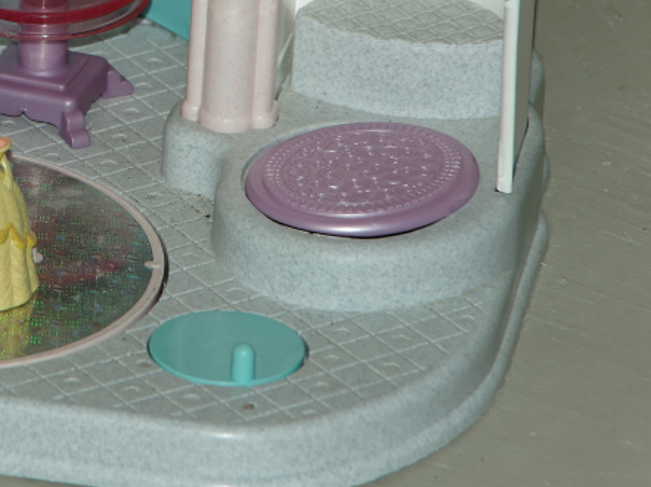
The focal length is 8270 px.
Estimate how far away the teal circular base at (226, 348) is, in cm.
343.8
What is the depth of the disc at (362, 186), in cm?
350.2
